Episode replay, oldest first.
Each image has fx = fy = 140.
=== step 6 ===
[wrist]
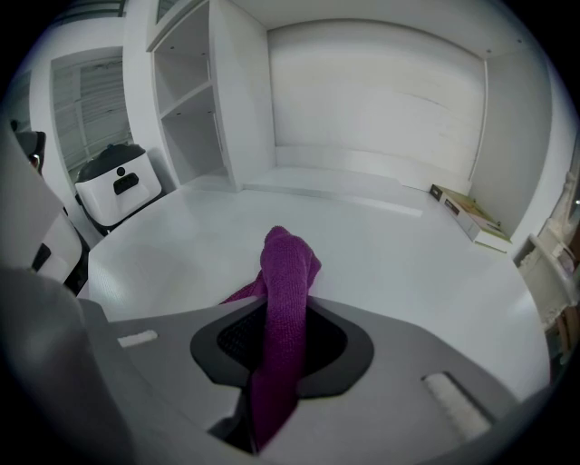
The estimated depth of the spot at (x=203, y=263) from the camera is 6in.
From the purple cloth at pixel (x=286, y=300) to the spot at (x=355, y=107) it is 19in.
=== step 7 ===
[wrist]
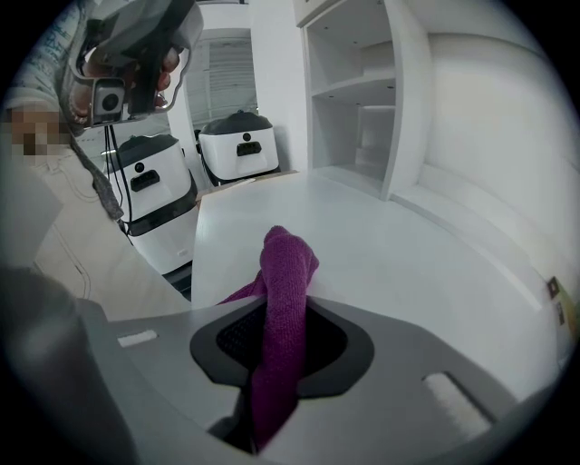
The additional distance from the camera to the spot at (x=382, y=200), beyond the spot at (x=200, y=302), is 6in.
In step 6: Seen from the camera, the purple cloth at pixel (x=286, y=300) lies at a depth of 3in.
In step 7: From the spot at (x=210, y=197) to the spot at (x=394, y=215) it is 17in.
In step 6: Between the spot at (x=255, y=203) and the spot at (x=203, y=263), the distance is 6in.
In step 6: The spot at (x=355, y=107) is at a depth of 12in.
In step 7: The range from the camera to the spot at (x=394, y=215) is 9in.
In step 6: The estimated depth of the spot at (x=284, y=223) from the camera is 8in.
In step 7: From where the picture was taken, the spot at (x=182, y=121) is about 38in away.
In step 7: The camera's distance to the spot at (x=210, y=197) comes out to 14in.
